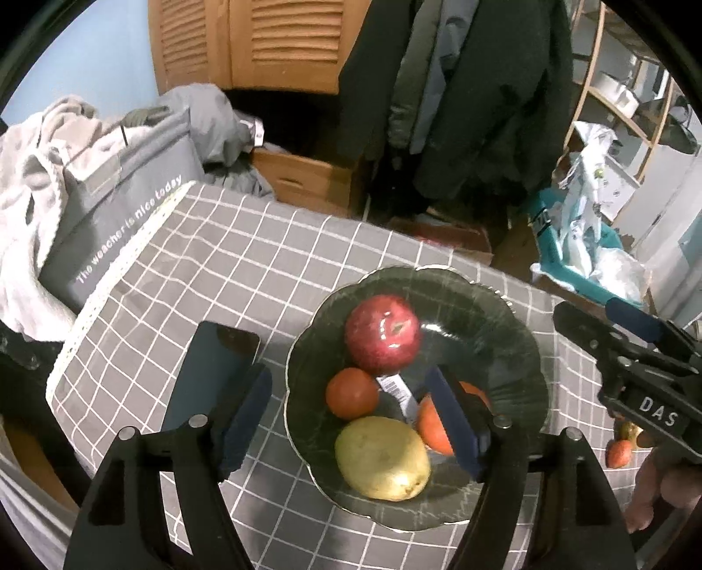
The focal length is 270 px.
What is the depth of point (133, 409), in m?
0.20
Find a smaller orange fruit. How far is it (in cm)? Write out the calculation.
Pixel: (352, 394)
Opposite edges: (327, 403), (377, 383)
Size in pixels = sqrt((377 - 327)^2 + (403 - 383)^2) = 54 px
Actual size: about 4.6 cm
Depth = focal length * actual size / size in pixels = 270 * 4.6 / 54 = 23.0 cm
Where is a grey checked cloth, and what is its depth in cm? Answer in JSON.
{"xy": [227, 258], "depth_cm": 30.7}
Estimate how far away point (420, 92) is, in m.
0.36
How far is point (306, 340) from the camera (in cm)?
22.7
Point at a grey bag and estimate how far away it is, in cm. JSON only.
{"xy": [169, 153], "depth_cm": 30.1}
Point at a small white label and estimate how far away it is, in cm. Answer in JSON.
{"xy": [393, 384], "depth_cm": 25.4}
